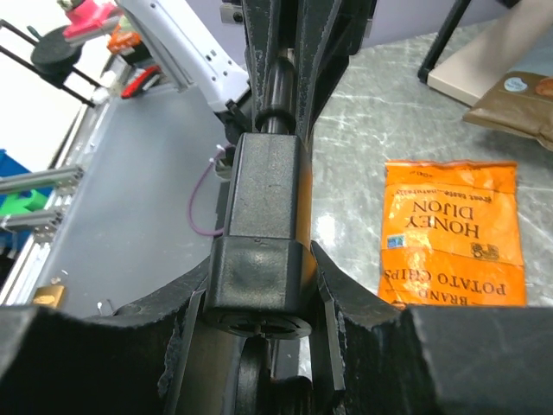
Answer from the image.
Assess if the point at 373,255 is at a larger distance from the camera than the point at 281,298. Write 1 for yes and 0 for no.

1

What's the range from the camera to the black padlock near 263,217?

Somewhere near 8.5 cm.

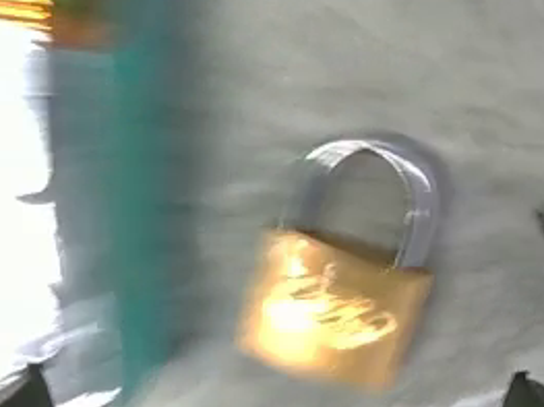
What's the range from the camera to the brass padlock near 336,275?

Somewhere near 18.0 cm.

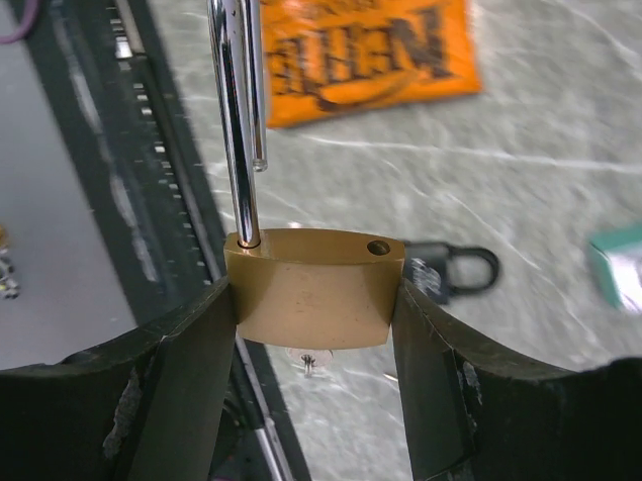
What's the range from the camera to the brass padlock near 312,286?

Somewhere near 12.5 cm.

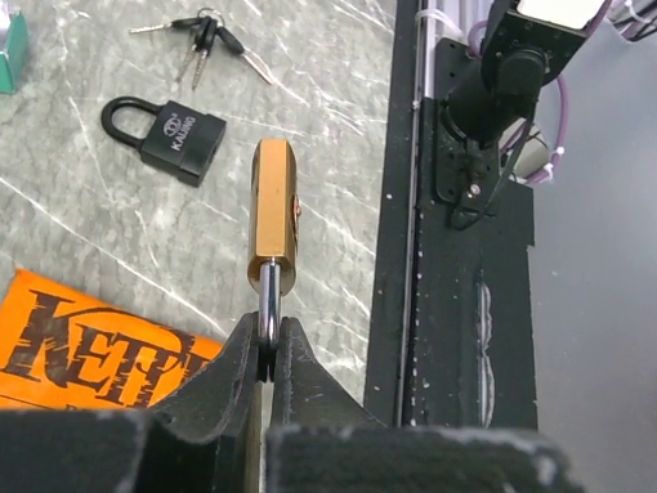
What's the range from the camera to the brass padlock near 275,214?

Somewhere near 11.6 cm.

